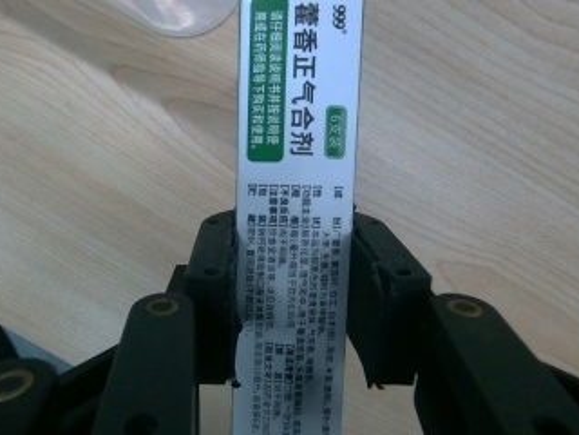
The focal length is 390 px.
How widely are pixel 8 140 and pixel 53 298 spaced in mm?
77

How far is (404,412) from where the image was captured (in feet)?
0.66

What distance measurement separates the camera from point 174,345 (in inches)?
2.34

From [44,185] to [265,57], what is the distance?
0.14m

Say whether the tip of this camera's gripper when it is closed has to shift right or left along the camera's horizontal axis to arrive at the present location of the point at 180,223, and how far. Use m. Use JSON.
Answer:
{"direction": "left", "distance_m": 0.050}

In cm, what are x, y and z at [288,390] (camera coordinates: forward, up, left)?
(9.5, -4.2, 0.0)

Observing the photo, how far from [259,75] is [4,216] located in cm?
15.8

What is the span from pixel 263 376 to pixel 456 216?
5.25 inches

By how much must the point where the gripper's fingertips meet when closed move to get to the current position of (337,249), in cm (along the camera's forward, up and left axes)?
(-1.9, -0.1, -1.2)

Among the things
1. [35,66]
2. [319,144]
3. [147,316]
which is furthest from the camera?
[35,66]

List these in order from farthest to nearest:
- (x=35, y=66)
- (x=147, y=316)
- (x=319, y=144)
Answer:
(x=35, y=66) → (x=319, y=144) → (x=147, y=316)

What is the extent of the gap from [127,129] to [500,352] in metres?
0.17

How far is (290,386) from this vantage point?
0.313 feet

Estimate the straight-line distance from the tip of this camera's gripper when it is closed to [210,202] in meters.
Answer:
0.08

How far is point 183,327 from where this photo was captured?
64 millimetres

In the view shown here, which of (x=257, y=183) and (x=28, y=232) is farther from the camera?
(x=28, y=232)

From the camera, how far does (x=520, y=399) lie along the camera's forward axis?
0.05m

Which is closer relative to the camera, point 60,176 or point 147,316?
point 147,316

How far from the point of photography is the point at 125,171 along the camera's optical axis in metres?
0.18

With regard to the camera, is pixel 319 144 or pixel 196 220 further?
pixel 196 220

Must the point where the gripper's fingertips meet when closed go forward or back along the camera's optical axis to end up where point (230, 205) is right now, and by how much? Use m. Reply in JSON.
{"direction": "forward", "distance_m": 0.069}

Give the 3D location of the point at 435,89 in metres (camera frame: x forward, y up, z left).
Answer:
(0.184, 0.058, -0.065)

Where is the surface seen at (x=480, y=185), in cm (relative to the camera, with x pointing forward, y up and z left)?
(19.0, 1.5, -8.8)

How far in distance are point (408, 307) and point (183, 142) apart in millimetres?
134

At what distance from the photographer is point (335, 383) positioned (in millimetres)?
96

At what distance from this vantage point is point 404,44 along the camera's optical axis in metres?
0.18

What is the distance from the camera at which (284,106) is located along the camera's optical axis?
90mm
